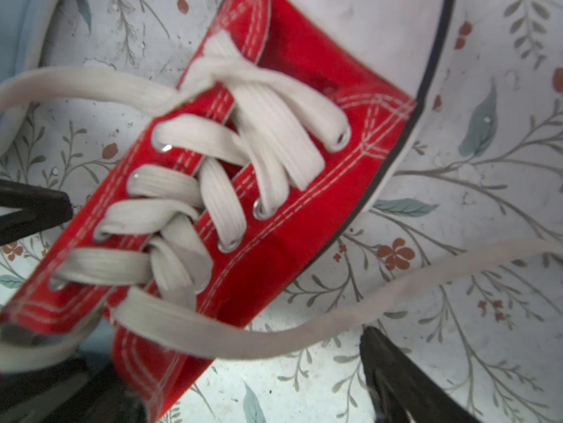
Tell me the distance from the viewpoint to the spot at [70, 34]. Answer in a sentence.
Answer:
The camera sees the spot at [70, 34] at a depth of 12.6 centimeters.
Who's closer to the camera, the spot at [229, 399] or the spot at [530, 97]? Answer in a sentence.
Answer:
In the comparison between the spot at [229, 399] and the spot at [530, 97], the closer to the camera is the spot at [530, 97].
What's the depth of the spot at [250, 225] in this frame? Answer in a sentence.
Answer:
The spot at [250, 225] has a depth from the camera of 8.6 centimeters.
What's the camera depth reading for the spot at [506, 244]? Answer in a sentence.
Answer:
The scene depth at the spot at [506, 244] is 11.6 centimeters.
Between the spot at [506, 244] and the spot at [416, 388], what's the distance? Answer in a sentence.
Answer:
The real-world distance between the spot at [506, 244] and the spot at [416, 388] is approximately 8.5 centimeters.
